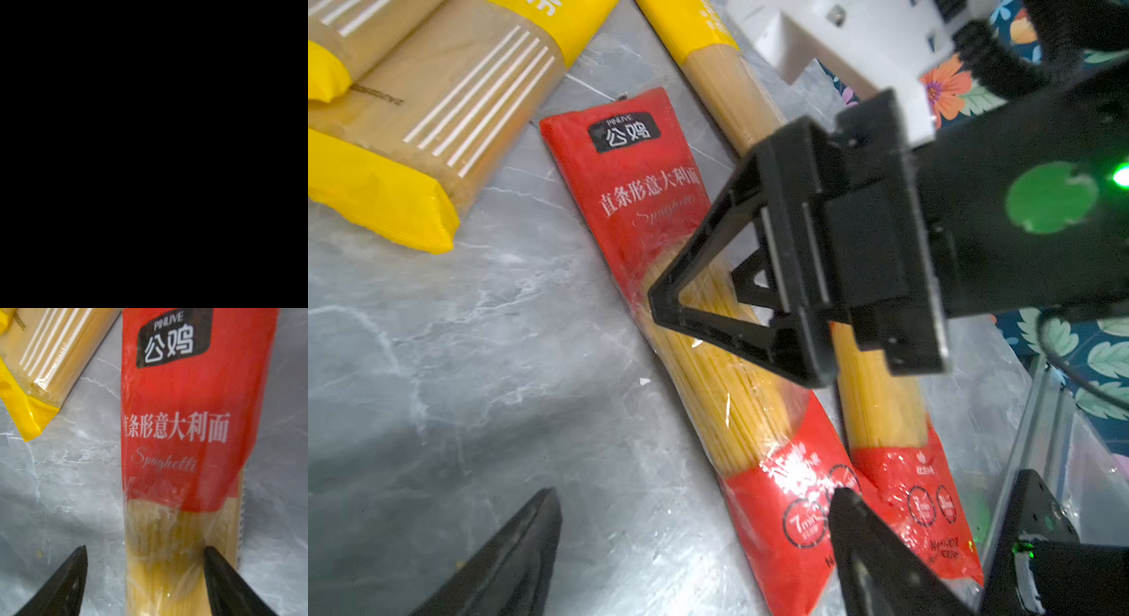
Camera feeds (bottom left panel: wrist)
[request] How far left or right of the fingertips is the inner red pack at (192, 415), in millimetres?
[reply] Right by 22 mm.
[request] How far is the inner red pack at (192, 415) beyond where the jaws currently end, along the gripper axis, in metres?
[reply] 0.013 m.
